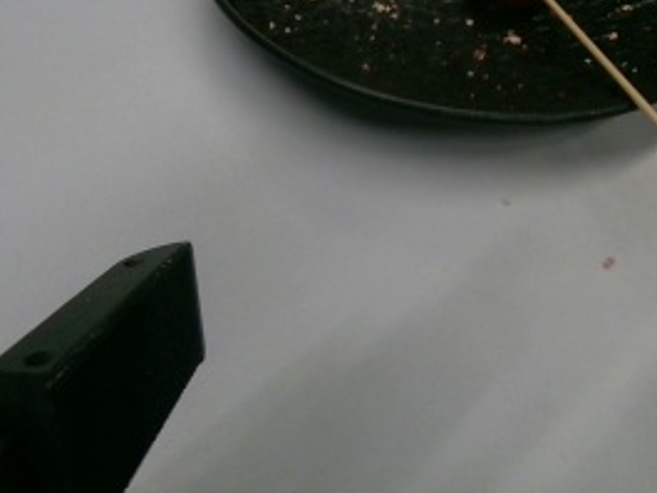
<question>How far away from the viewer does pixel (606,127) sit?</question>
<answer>About 17.7 centimeters</answer>
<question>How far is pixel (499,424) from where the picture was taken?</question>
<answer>About 12.9 centimeters</answer>
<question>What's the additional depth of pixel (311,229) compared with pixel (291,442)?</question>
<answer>About 3.0 centimeters</answer>
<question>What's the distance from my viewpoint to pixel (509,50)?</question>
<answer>About 18.1 centimeters</answer>
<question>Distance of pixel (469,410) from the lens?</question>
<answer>About 13.1 centimeters</answer>
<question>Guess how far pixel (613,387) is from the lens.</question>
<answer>About 13.2 centimeters</answer>
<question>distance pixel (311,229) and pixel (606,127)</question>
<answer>About 10.9 centimeters</answer>
